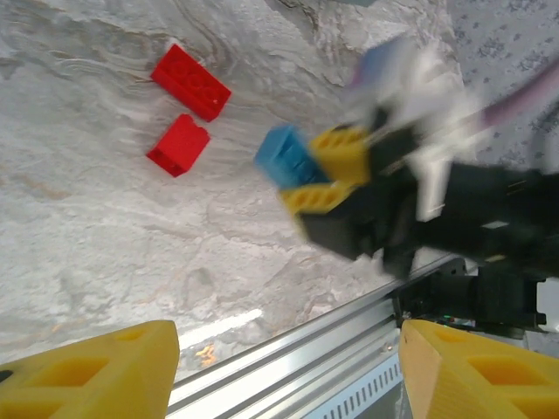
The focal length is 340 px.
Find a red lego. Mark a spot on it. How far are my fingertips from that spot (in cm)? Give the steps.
Where the fingertips would meet: pixel (288, 338), depth ≈ 9.3 cm
Red lego: pixel (177, 73), depth ≈ 29.0 cm
Forward = object depth - fingertip depth = 29.0 - 9.3 = 19.7 cm
Right of the fingertips ≈ -9.1 cm
Down from the fingertips ≈ -15.1 cm
Distance = √(forward² + right² + down²) = √(19.7² + (-9.1)² + (-15.1)²) = 26.4 cm
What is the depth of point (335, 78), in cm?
44.3
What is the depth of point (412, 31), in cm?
57.0
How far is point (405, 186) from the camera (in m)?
0.19
